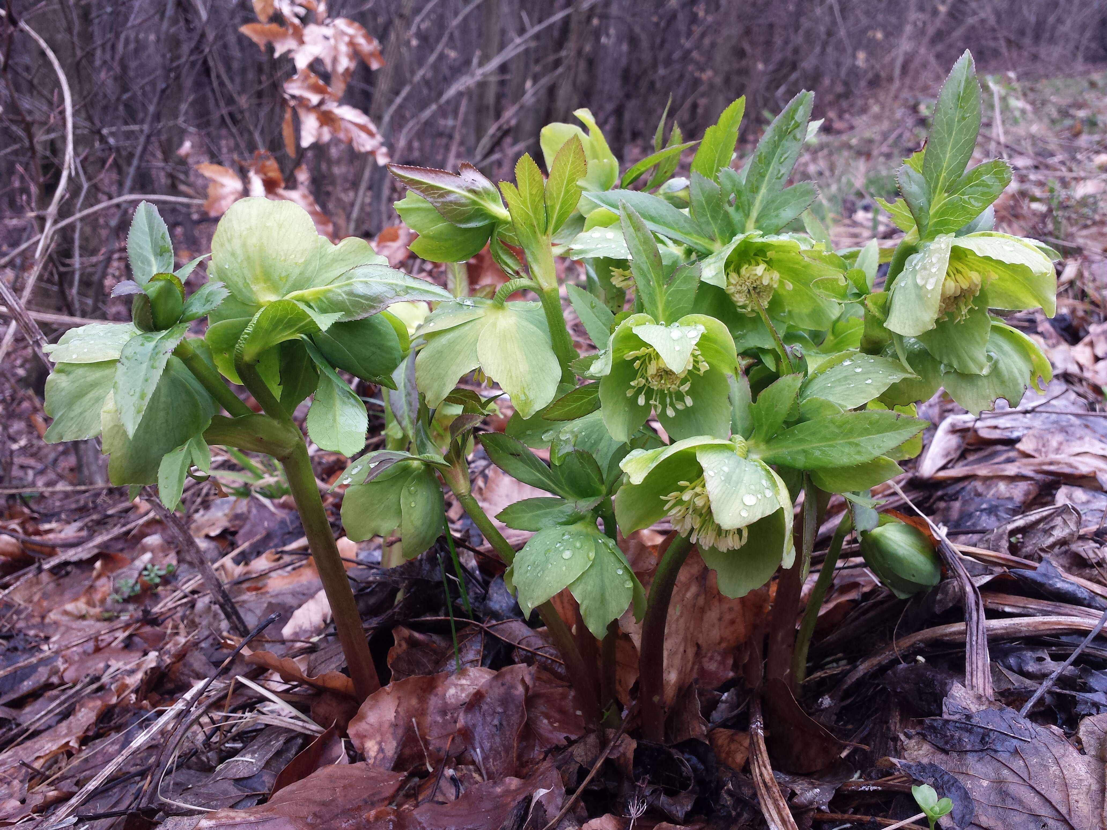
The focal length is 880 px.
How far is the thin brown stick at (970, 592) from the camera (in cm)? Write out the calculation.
Opposite edges: (896, 483), (977, 693)
Physical span: about 8.5 cm
Span in pixels = sqrt((977 - 896)^2 + (693 - 483)^2) = 225 px
Depth = focal length * physical span / span in pixels = 880 * 8.5 / 225 = 33.2 cm
